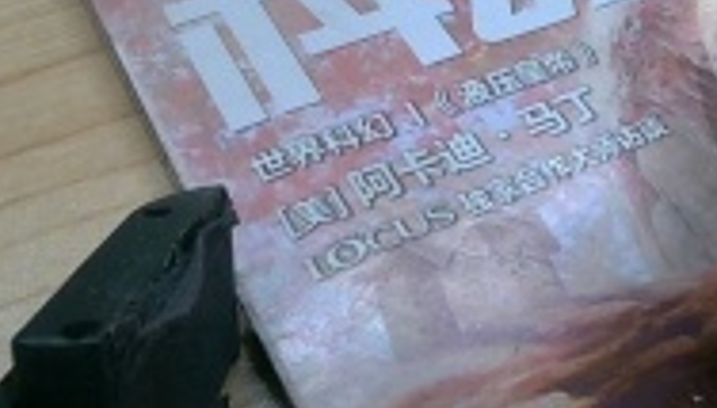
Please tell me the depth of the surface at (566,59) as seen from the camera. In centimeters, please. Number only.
13.0
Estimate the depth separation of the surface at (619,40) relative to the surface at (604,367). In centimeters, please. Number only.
3.2
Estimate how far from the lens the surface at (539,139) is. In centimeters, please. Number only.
12.2
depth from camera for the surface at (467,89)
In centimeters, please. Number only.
12.7
